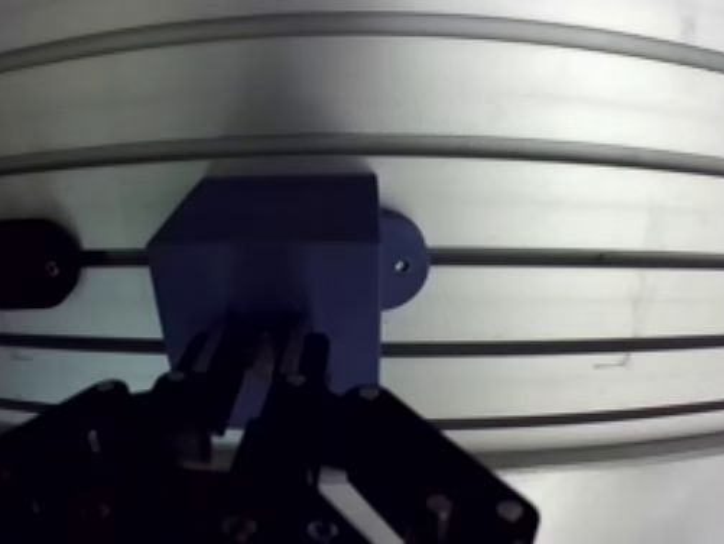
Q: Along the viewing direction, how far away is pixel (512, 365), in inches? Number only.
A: 10.7
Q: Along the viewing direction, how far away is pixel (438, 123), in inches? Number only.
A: 8.6
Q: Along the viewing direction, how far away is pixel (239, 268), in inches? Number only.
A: 6.7
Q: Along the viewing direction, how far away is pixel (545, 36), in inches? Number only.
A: 8.0
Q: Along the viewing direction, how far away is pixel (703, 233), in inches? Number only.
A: 9.3
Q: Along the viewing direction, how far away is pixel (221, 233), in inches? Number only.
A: 6.9
